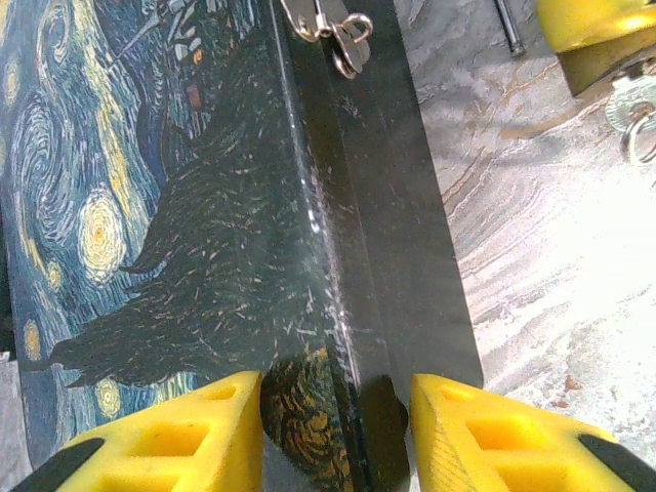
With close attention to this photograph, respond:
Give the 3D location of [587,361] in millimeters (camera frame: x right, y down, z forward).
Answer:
(84, 37, 128)

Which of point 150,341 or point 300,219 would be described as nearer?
point 300,219

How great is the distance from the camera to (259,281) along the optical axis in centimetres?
8.8

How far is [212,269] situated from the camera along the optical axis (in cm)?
9.8

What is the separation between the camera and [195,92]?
0.10 m

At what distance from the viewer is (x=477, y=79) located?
147mm

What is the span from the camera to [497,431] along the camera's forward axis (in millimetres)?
70

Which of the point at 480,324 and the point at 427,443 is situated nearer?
the point at 427,443

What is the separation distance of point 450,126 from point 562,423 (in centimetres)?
11.5

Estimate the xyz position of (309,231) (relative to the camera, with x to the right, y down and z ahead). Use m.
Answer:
(-0.003, -0.003, 0.078)

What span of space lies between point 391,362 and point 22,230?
0.17m

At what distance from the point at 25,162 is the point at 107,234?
75 mm

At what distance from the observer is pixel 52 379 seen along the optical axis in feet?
0.51

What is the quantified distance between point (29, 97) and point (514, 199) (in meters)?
0.19

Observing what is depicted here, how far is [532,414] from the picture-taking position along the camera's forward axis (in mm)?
69

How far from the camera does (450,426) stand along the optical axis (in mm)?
67
